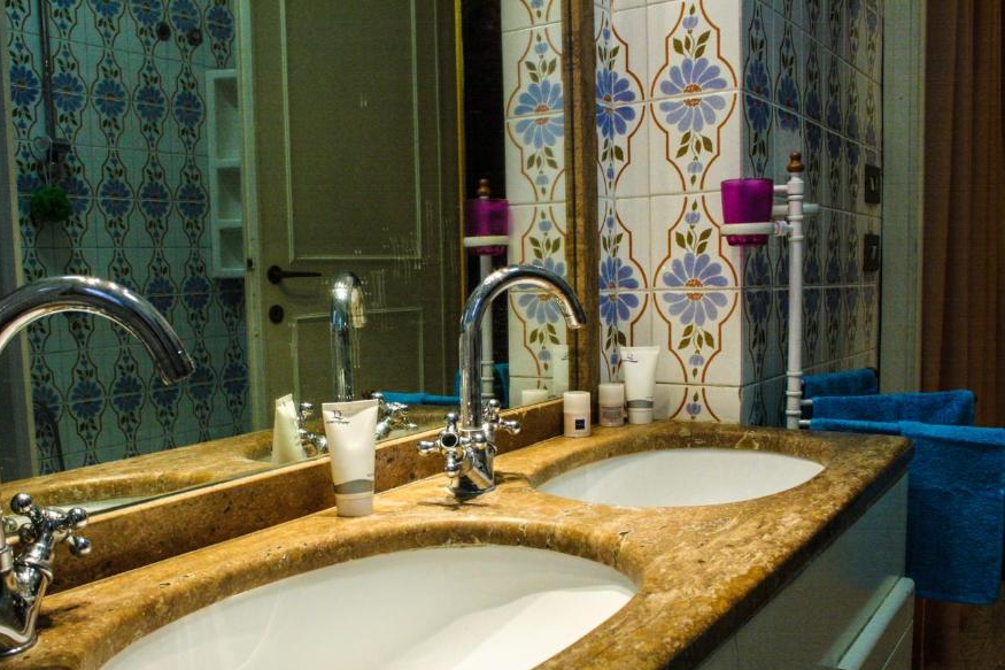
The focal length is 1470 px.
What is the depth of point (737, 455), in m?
1.624
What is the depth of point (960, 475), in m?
1.556
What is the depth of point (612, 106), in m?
1.741
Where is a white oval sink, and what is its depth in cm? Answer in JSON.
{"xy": [358, 644], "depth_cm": 117.7}
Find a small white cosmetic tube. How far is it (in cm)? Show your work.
Position in the image: (353, 454)
Opposite edges: (349, 400), (355, 517)
Size in the image = √((355 - 349)² + (517 - 400)²) = 117 px
Real size ≈ 9.8 cm
Depth = focal length × real size / size in the image = 1470 × 9.8 / 117 = 123.1 cm
